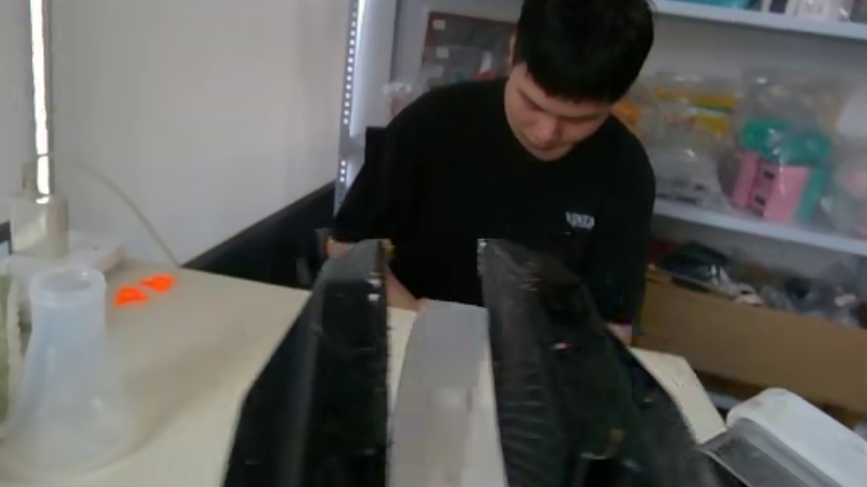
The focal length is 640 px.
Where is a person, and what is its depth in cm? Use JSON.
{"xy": [568, 165], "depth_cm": 97.5}
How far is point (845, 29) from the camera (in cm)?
138.4
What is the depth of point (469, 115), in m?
0.986
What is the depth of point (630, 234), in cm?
99.4
